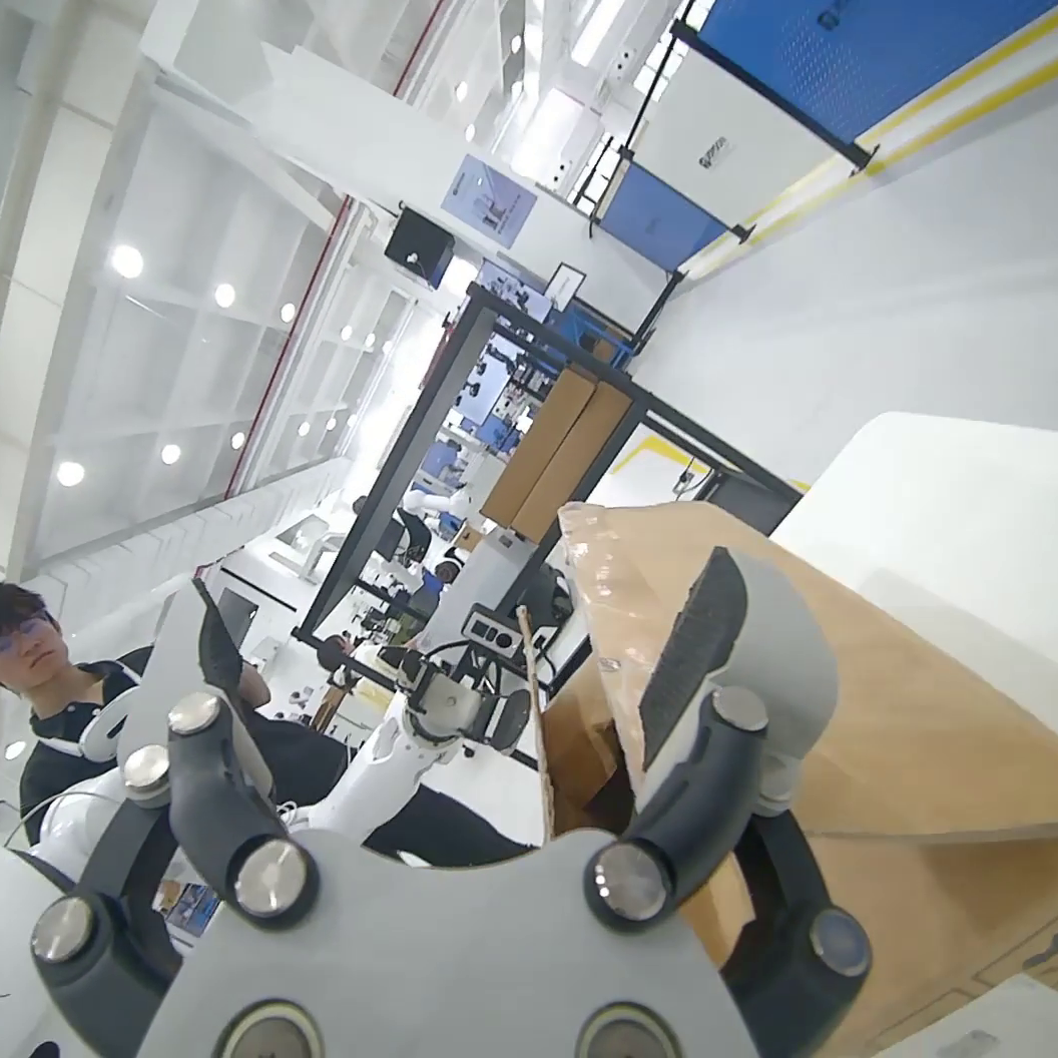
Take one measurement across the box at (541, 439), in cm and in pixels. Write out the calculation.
Physical span ~ 29.1 cm
Edge pixels: (491, 519), (581, 376)
Apparent span = sqrt((581 - 491)**2 + (519 - 376)**2) = 169 px
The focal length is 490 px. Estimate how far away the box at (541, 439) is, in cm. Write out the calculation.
Depth = focal length * physical span / apparent span = 490 * 29.1 / 169 = 84.4 cm
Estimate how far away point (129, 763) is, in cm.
7.7
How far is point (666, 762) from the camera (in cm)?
7.7
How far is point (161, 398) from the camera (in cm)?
424.7
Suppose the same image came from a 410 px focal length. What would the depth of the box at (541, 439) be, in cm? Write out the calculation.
Depth = focal length * physical span / apparent span = 410 * 29.1 / 169 = 70.6 cm
